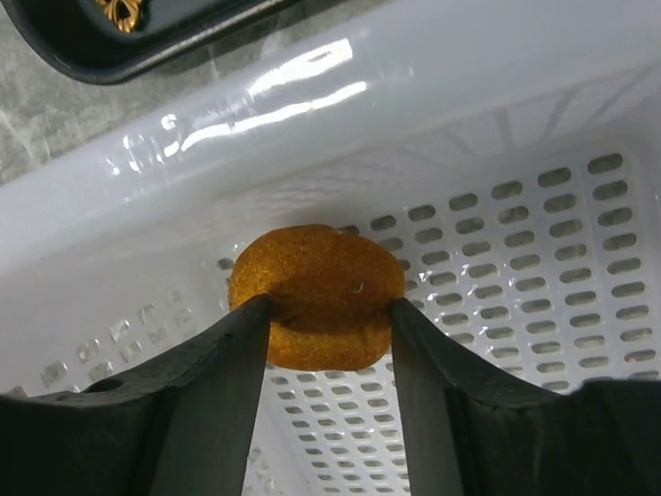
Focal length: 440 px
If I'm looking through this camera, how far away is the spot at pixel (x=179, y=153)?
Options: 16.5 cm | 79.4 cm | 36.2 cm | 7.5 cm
7.5 cm
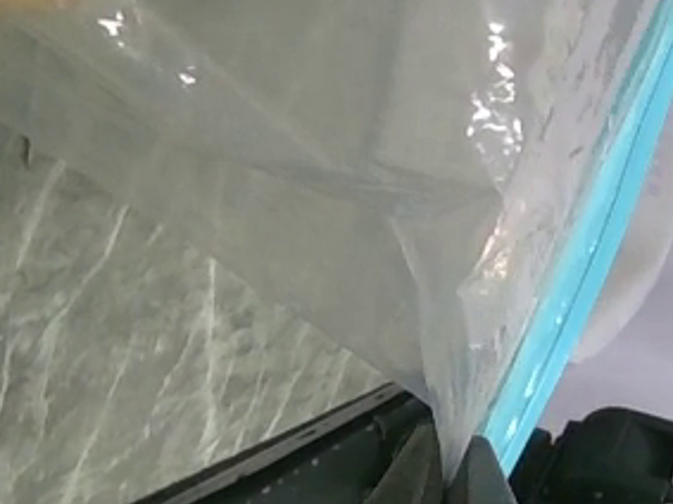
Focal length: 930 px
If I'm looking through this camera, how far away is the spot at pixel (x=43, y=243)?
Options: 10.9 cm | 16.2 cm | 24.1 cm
24.1 cm
